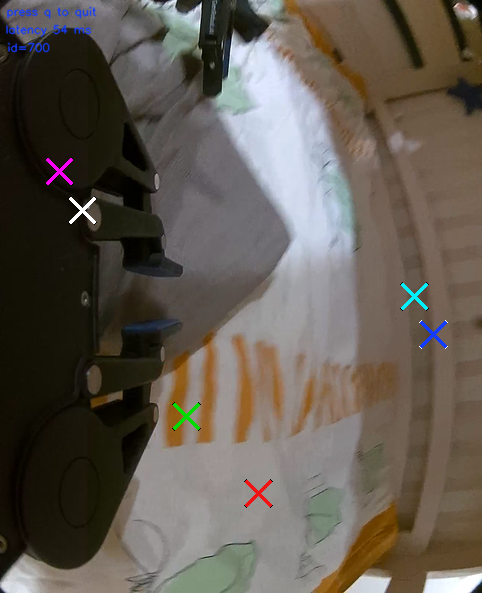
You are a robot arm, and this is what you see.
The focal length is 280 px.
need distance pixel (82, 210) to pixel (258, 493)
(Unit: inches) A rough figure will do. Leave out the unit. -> 10
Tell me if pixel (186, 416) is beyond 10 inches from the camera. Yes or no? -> no
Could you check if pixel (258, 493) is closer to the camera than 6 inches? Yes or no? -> no
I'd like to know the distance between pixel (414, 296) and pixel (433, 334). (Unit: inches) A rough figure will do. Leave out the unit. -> 5
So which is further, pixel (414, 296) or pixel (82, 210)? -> pixel (414, 296)
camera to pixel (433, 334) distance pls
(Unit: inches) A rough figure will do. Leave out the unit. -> 25
